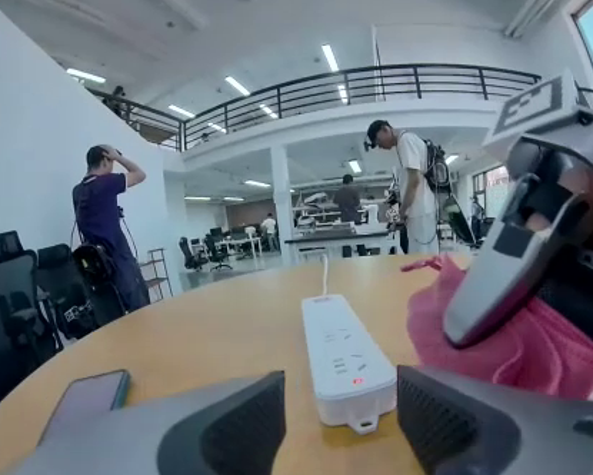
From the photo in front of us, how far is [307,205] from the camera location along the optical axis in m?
3.56

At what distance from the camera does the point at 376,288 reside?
1.350ft

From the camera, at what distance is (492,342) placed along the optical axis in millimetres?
72

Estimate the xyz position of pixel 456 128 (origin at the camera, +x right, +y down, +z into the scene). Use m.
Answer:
(2.300, -1.750, 2.559)

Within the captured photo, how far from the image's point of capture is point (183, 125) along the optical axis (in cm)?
406.3

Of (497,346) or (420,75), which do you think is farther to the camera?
(420,75)

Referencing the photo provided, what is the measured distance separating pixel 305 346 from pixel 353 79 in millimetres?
4049

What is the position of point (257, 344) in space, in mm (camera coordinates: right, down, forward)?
(-53, 134, 259)

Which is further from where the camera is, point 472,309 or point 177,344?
point 177,344

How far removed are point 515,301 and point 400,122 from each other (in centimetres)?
347.8

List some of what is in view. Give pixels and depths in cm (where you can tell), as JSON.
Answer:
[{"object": "person", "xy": [103, 221]}, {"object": "strip", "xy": [345, 354], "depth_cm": 13.8}]

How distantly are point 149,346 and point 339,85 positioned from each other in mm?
4130

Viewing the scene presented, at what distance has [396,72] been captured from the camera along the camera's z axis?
2.86 m

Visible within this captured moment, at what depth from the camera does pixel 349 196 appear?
2.98 meters

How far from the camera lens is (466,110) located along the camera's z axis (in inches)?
94.02

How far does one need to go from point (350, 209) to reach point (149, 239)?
246.9 centimetres

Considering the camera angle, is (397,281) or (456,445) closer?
(456,445)

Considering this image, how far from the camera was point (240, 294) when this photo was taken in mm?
485
